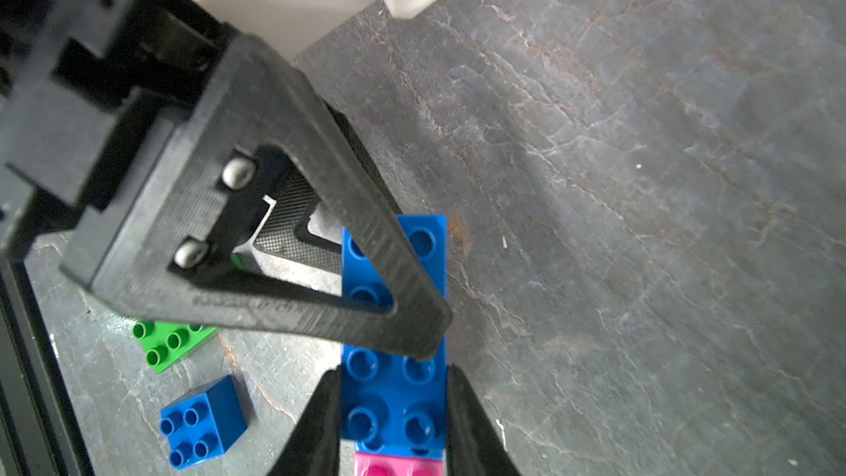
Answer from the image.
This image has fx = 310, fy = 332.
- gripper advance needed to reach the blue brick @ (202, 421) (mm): 40
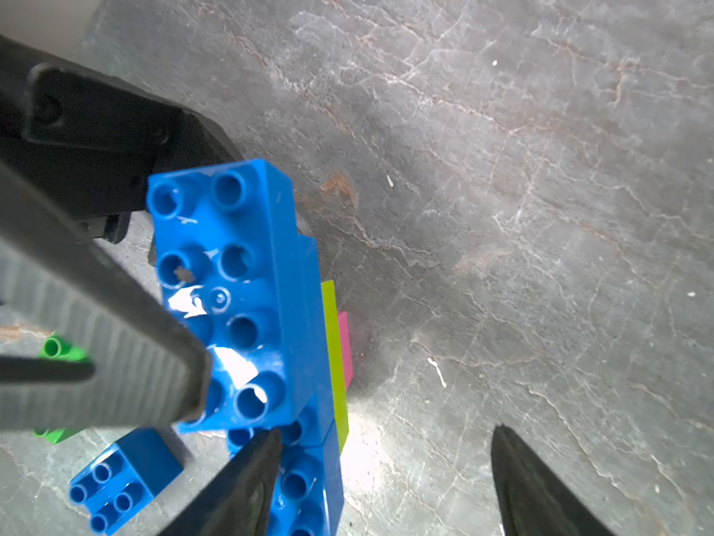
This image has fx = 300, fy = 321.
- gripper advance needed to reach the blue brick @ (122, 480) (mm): 25
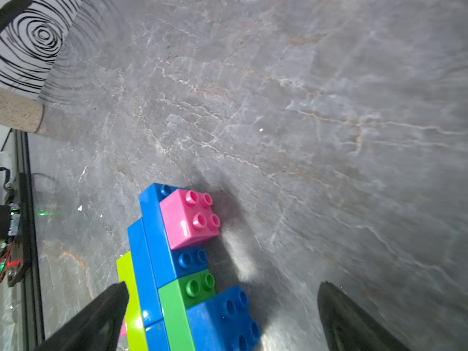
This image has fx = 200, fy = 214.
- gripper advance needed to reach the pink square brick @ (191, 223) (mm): 38
